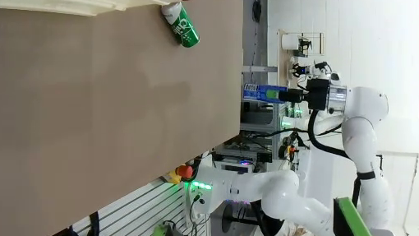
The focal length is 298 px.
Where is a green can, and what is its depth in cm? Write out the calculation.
Position in the image: (180, 24)
Opposite edges: (171, 29), (190, 19)
Span in pixels = √((190 − 171)² + (29 − 19)²) = 21 px
Physical span ≈ 5.0 cm
Distance = focal length × physical span ÷ span in pixels = 298 × 5.0 ÷ 21 = 71.0 cm
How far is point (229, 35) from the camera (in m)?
1.054
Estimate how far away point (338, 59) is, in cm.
406.7
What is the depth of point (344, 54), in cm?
401.7
